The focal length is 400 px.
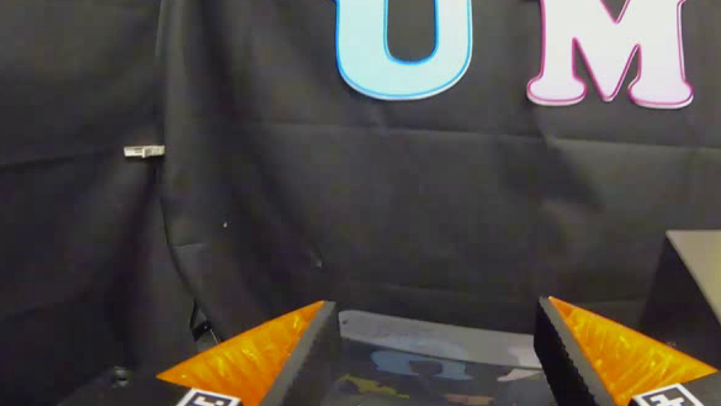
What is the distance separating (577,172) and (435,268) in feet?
1.259

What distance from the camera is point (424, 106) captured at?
0.783 metres

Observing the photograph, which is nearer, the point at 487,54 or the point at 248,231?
the point at 487,54

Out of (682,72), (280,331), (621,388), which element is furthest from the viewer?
(682,72)

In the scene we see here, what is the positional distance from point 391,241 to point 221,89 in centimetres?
59.0

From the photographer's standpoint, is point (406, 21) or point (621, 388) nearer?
point (621, 388)

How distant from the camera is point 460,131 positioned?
77.3cm

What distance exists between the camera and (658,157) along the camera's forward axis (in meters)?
0.647

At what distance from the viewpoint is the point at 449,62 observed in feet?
2.431

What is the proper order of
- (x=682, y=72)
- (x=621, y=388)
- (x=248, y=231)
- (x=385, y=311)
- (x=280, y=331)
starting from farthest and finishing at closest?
(x=248, y=231) > (x=385, y=311) > (x=682, y=72) > (x=280, y=331) > (x=621, y=388)

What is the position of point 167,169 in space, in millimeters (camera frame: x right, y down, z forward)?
(-526, -83, 1001)

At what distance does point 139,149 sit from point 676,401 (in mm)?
1137

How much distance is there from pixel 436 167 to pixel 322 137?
0.860 ft

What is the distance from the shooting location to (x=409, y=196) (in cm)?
84.6

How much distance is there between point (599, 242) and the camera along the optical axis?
28.82 inches

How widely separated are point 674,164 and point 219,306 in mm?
1217

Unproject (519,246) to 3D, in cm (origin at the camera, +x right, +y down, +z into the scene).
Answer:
(32.5, 11.0, 79.3)

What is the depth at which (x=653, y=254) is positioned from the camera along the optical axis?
2.281ft

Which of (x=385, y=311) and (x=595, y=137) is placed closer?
(x=595, y=137)

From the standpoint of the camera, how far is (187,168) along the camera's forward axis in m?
1.004

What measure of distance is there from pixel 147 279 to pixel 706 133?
57.60 inches

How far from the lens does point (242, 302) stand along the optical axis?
43.34 inches

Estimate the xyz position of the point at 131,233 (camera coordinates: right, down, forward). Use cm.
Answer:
(-63.9, 11.8, 99.0)
